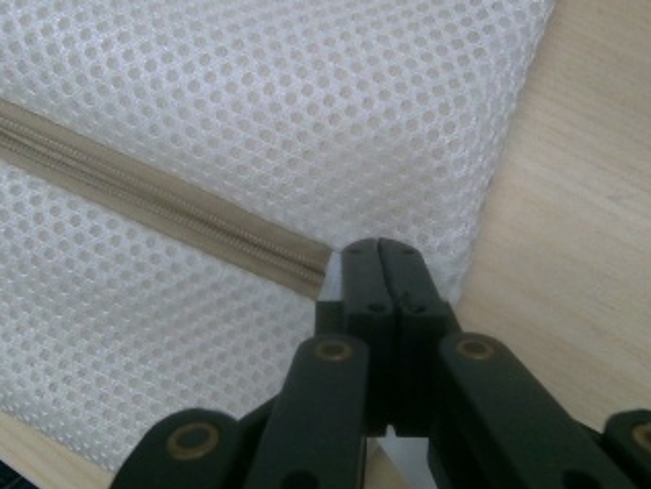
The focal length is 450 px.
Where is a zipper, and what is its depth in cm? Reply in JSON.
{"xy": [167, 203], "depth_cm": 13.4}
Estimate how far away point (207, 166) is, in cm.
13.2
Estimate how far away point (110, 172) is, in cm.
13.6
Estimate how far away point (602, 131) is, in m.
0.127
